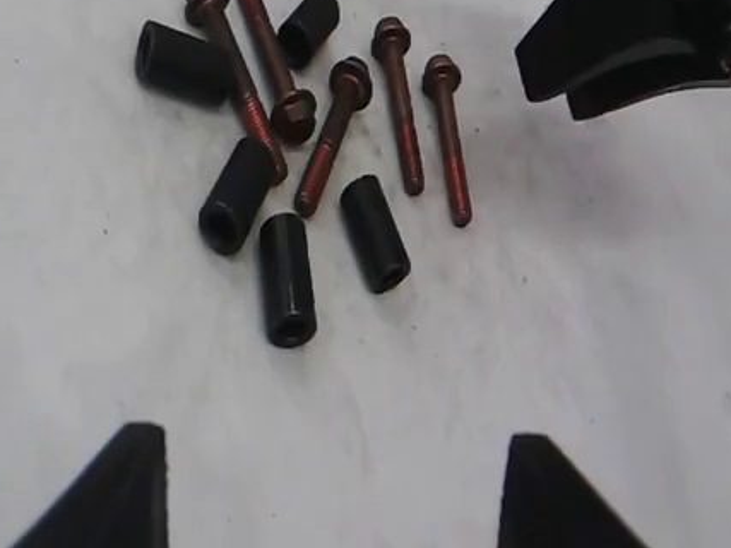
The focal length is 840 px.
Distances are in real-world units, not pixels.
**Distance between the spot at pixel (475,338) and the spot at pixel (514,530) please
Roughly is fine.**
19 centimeters.

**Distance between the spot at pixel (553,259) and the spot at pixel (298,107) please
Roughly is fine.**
13 centimeters.

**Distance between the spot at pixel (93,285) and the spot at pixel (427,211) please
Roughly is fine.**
14 centimeters.

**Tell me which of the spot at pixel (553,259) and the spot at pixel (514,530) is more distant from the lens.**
The spot at pixel (553,259).

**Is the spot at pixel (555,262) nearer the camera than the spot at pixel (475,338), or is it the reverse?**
The spot at pixel (475,338).

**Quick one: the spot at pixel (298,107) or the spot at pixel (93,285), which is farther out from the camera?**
The spot at pixel (298,107).

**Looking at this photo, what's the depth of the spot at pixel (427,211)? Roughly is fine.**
31 centimeters.

